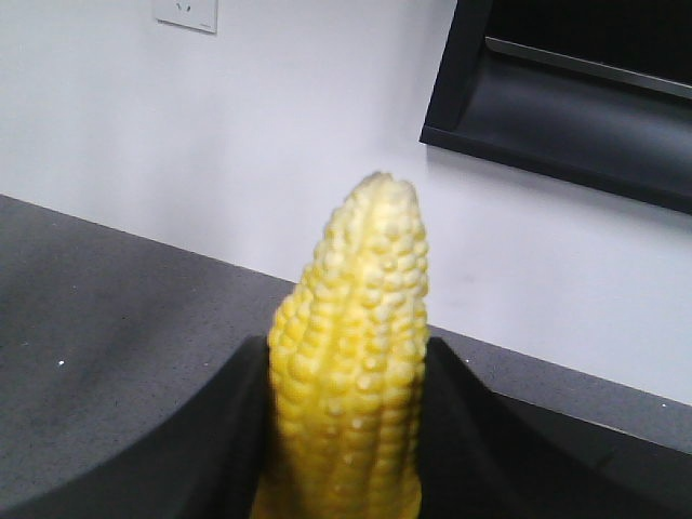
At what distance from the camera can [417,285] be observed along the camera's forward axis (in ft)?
0.36

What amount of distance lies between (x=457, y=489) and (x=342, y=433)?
27mm

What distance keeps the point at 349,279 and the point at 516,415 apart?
0.129ft

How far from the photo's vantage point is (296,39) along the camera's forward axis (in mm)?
676

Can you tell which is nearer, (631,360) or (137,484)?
(137,484)

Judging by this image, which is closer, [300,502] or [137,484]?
[137,484]

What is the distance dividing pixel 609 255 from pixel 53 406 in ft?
2.32

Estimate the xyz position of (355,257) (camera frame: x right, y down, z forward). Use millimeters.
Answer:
(2, 3, 108)

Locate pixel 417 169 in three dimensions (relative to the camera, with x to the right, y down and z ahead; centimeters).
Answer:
(9.6, -9.9, 72.1)

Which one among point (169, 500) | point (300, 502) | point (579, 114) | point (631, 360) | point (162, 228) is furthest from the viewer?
point (162, 228)

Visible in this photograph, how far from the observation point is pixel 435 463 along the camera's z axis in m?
0.10

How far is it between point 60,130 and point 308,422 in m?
0.87

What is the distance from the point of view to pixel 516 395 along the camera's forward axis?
2.459 feet

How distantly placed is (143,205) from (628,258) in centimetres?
72.1

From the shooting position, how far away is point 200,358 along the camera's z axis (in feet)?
2.31

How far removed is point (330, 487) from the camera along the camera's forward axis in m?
0.10

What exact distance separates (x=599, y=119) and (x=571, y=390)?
1.292 ft

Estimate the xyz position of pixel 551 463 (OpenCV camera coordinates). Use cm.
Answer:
(2.8, 3.0, 7.3)

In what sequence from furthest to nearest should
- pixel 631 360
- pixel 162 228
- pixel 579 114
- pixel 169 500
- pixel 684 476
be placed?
1. pixel 162 228
2. pixel 631 360
3. pixel 684 476
4. pixel 579 114
5. pixel 169 500

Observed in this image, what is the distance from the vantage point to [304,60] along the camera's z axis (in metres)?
0.69

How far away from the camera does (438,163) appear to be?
2.330ft

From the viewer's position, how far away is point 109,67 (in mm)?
757

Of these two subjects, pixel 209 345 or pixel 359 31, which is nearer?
pixel 359 31
